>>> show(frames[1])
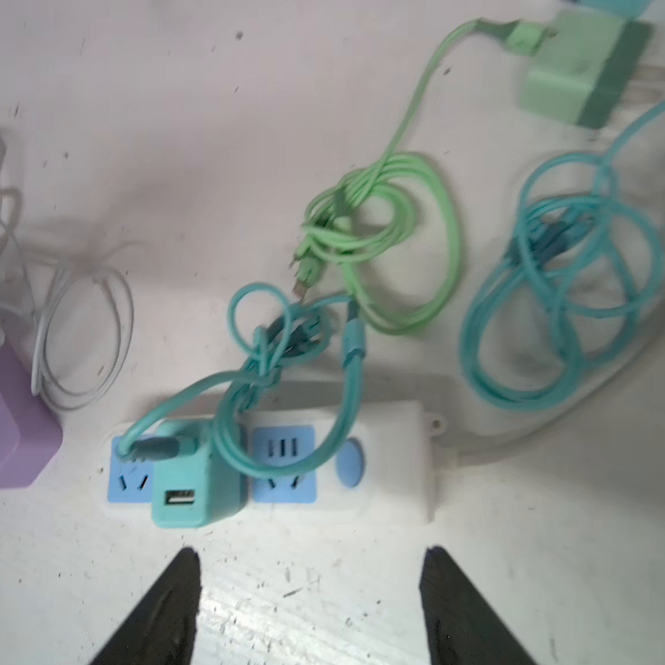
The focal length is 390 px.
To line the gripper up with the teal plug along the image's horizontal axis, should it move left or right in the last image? Left.
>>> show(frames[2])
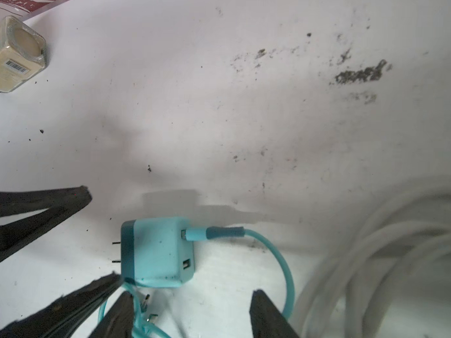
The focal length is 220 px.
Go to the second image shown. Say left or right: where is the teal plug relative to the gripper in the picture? Left.
